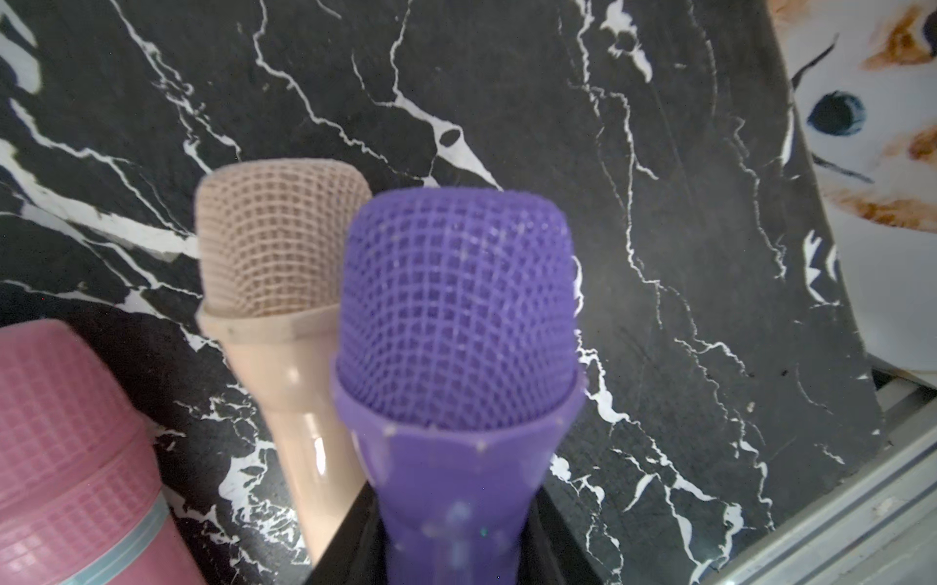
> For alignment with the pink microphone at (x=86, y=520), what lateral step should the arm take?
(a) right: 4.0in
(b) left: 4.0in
b
